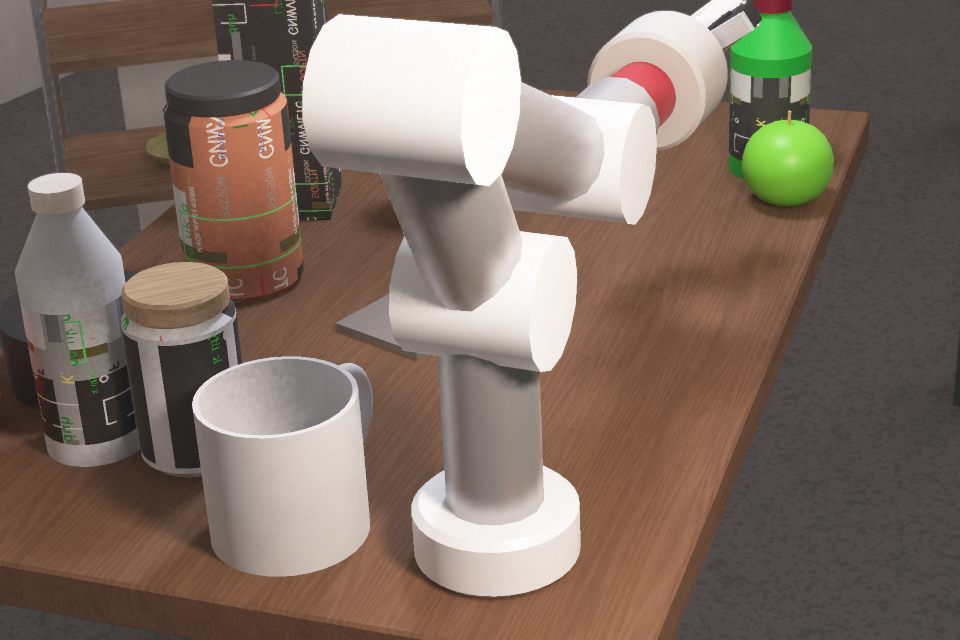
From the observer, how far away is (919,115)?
4085 millimetres

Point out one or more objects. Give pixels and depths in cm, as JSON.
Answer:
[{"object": "bottle", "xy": [75, 328], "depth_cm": 101.1}, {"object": "jar", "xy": [175, 355], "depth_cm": 99.3}]

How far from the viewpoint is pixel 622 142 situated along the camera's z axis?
0.960 m

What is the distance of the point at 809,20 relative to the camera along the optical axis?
474.8 cm

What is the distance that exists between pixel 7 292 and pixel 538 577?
2728 millimetres

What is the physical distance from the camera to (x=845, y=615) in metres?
2.420

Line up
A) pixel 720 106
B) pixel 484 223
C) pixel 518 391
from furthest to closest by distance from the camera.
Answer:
pixel 720 106 → pixel 518 391 → pixel 484 223

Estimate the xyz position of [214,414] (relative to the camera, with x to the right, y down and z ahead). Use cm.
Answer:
(-14.5, 5.2, 96.9)

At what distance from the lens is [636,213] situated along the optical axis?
99.9 cm

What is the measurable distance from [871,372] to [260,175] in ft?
6.572

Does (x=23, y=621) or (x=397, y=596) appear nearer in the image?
(x=397, y=596)

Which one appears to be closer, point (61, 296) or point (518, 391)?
point (518, 391)

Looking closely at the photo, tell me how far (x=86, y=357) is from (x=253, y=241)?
0.222m

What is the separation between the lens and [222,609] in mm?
928

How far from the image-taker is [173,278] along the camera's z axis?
1015 millimetres

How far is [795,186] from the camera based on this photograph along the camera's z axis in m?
1.312

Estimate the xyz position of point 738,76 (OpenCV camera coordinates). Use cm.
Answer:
(19.9, -18.8, 136.5)

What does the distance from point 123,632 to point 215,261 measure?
1.363 meters
